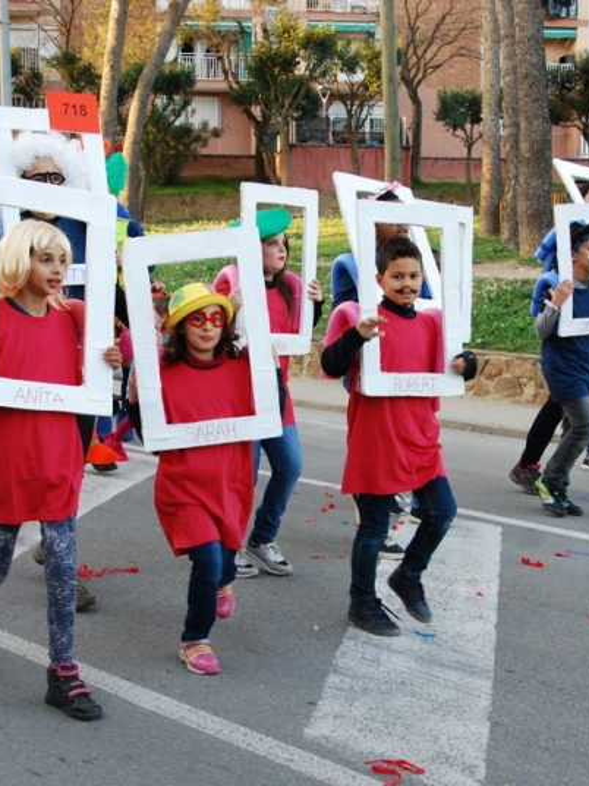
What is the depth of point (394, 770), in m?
3.980
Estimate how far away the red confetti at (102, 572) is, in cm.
621.5
